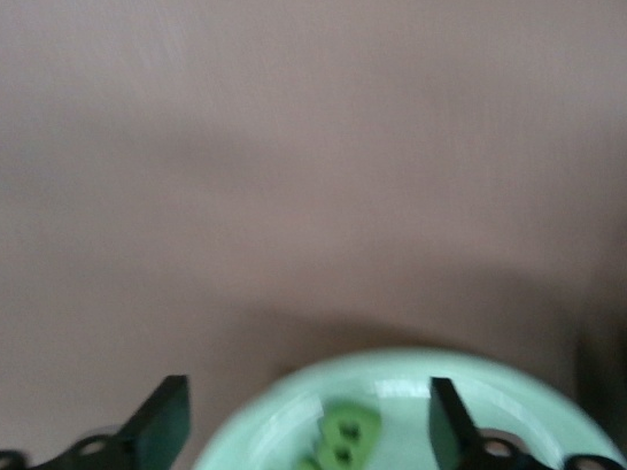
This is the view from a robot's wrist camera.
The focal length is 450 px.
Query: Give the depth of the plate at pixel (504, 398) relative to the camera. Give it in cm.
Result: 17.9 centimetres
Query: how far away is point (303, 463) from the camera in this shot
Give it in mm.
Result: 196 millimetres
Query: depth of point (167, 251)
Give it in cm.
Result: 19.9 centimetres
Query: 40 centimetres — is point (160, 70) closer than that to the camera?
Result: Yep
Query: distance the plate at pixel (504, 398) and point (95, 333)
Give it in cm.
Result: 18.3 centimetres
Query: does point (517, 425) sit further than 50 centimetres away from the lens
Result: Nope
